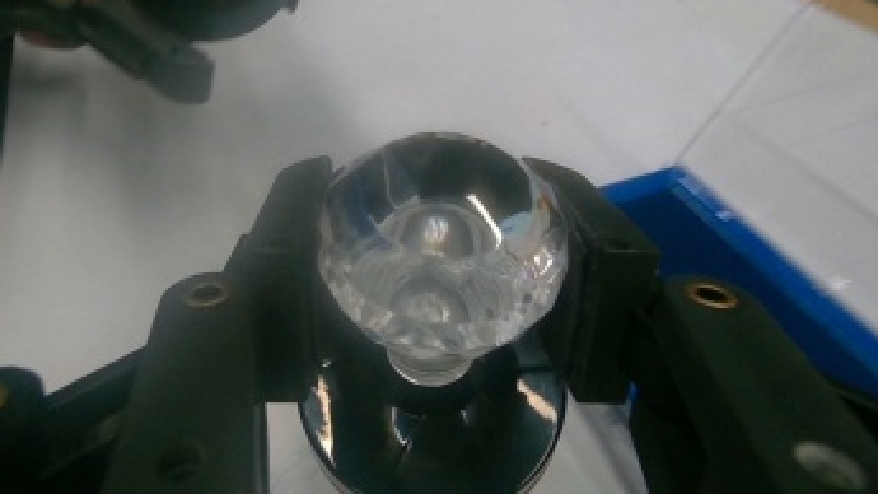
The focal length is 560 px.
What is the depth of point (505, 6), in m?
0.363
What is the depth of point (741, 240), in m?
0.196
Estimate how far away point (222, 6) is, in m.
0.175
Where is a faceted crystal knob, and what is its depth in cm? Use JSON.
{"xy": [444, 258], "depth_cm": 7.8}
